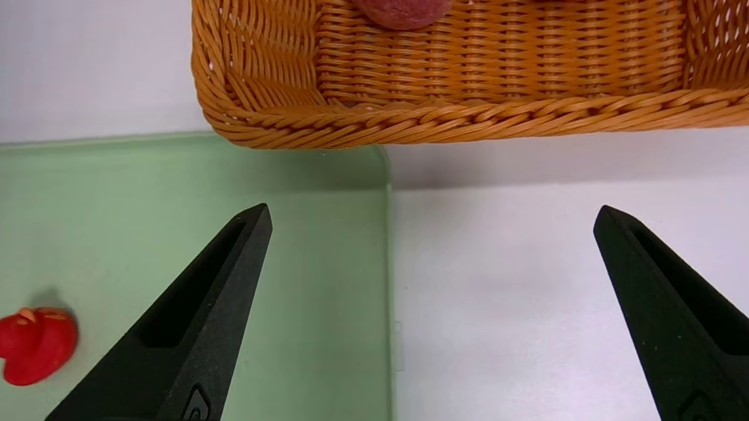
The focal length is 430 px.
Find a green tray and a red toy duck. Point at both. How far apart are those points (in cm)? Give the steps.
Green tray: at (98, 213), depth ≈ 30.7 cm
Red toy duck: at (31, 338), depth ≈ 26.7 cm
Difference in the image plane ≈ 8.2 cm
Depth difference = 30.7 - 26.7 = 4.0 cm
Distance = √(difference in the image plane² + depth difference²) = √(8.2² + 4.0²) = 9.1 cm
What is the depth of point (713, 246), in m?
0.258
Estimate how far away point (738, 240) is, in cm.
25.7
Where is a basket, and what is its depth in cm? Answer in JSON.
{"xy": [526, 67], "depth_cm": 26.3}
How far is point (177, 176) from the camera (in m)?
0.303
